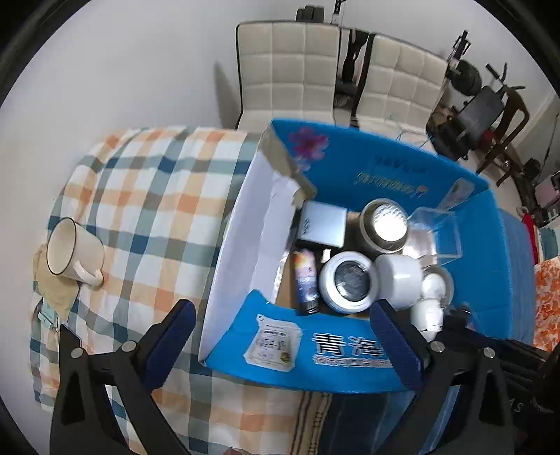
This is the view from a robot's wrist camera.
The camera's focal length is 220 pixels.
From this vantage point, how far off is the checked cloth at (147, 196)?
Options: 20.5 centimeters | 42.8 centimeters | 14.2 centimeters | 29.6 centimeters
29.6 centimeters
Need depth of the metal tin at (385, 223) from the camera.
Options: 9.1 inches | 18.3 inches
9.1 inches
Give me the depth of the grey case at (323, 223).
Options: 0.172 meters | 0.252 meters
0.252 meters
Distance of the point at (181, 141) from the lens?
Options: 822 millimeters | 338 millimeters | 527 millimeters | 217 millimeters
338 millimeters
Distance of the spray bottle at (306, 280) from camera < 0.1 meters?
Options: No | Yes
No
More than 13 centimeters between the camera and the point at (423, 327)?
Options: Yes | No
Yes
